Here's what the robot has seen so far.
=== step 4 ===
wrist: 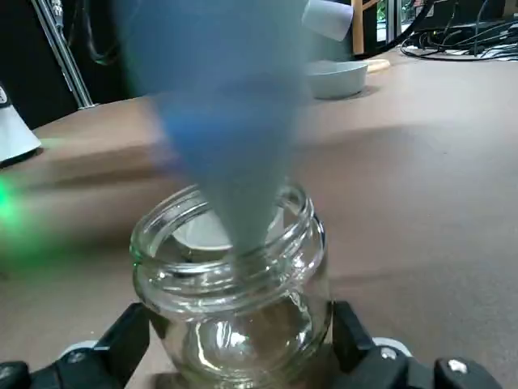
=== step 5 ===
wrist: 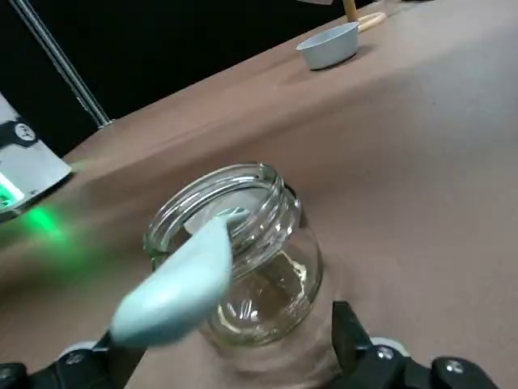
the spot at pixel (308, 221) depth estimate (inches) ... 9.0
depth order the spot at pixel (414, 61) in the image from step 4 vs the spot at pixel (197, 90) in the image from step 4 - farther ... spot at pixel (414, 61) in the image from step 4
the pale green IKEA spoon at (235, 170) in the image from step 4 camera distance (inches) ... 4.9
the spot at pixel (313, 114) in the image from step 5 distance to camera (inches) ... 16.0
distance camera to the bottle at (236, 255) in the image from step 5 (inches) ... 5.2
